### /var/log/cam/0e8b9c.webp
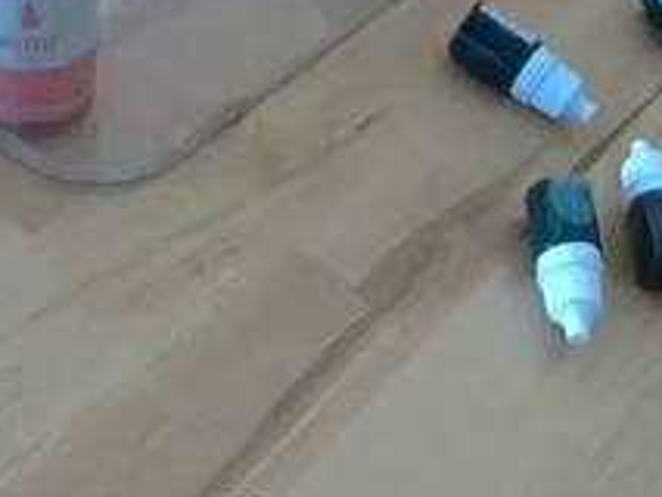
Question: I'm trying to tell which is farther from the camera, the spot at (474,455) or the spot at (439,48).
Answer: The spot at (439,48).

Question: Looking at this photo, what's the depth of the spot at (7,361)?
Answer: 22.8 cm.

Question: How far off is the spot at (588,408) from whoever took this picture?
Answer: 25.5 cm.

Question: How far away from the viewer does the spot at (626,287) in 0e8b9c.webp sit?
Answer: 28.3 cm.

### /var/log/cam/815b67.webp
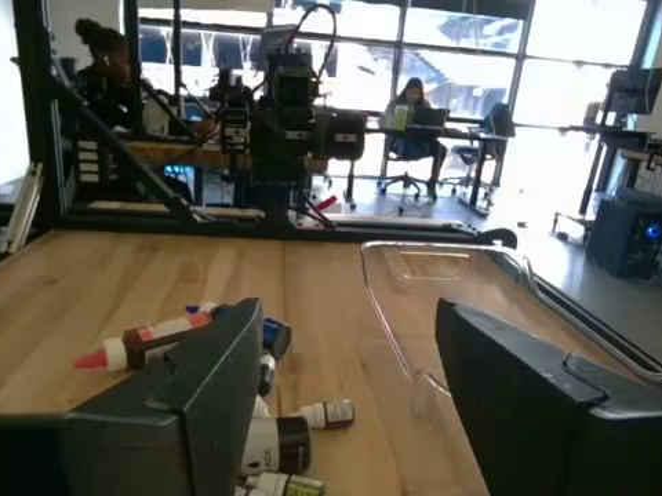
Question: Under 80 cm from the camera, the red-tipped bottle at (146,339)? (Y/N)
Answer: Y.

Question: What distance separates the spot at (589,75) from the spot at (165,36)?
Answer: 353.7 cm.

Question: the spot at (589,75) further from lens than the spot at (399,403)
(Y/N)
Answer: Y.

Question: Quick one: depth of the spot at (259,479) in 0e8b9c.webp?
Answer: 22.4 cm.

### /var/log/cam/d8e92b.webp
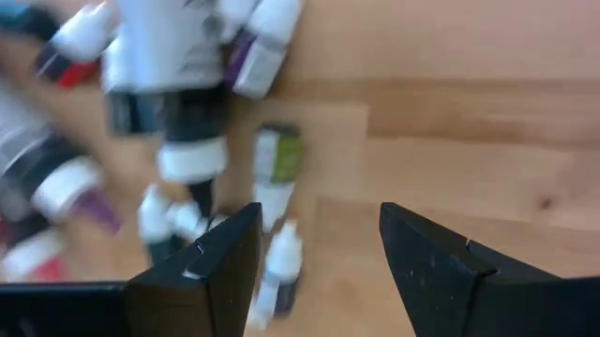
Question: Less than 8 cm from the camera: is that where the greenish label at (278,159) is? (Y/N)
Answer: N.

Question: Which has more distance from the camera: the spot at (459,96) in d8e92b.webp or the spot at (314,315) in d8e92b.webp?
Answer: The spot at (314,315) in d8e92b.webp.

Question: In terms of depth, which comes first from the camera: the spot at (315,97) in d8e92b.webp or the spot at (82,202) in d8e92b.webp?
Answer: The spot at (315,97) in d8e92b.webp.

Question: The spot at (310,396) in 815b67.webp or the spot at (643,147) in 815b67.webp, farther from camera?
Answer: The spot at (643,147) in 815b67.webp.

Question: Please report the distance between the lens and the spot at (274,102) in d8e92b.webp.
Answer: 13.6 cm.

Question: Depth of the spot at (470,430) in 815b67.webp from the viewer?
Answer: 9.0 cm.

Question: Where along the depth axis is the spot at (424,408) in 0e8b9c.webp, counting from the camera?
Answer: 24.4 cm.

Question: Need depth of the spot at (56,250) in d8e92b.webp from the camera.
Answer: 18.6 cm.

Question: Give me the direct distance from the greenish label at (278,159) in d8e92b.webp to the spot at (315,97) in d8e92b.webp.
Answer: 3.1 cm.

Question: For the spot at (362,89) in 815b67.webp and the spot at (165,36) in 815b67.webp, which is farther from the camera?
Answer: The spot at (362,89) in 815b67.webp.

